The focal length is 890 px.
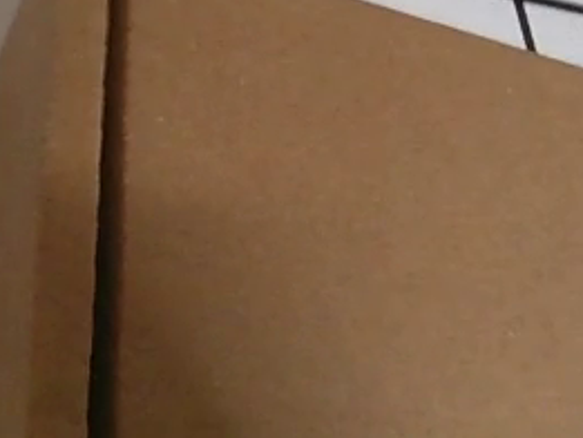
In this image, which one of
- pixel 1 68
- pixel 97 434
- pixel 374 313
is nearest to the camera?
pixel 97 434

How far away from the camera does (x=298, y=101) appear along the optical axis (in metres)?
0.140

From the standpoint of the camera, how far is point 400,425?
0.130m

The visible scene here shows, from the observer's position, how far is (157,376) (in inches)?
4.40

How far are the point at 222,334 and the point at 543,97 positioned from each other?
8.7 centimetres

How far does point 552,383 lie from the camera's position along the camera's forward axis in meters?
0.149

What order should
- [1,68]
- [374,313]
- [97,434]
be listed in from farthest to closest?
[1,68], [374,313], [97,434]

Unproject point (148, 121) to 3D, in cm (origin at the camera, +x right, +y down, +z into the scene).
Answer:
(-2.0, -1.4, 12.3)

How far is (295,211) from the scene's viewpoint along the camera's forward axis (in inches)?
5.22

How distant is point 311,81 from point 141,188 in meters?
0.038

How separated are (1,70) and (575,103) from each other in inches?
4.36

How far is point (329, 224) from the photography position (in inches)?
5.32

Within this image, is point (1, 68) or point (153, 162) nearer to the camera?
point (153, 162)

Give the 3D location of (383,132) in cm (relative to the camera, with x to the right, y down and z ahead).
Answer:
(1.5, -1.4, 14.7)

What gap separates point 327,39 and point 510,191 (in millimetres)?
42

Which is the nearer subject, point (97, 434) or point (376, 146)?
point (97, 434)

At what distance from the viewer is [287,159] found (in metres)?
0.135

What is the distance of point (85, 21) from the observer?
12.3 centimetres

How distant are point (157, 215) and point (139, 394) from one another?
0.024 meters

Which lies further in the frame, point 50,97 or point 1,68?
point 1,68

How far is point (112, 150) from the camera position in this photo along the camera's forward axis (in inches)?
4.73

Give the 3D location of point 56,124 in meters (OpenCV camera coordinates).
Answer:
(-0.032, -0.013, 0.116)

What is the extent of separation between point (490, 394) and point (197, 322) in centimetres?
5.1
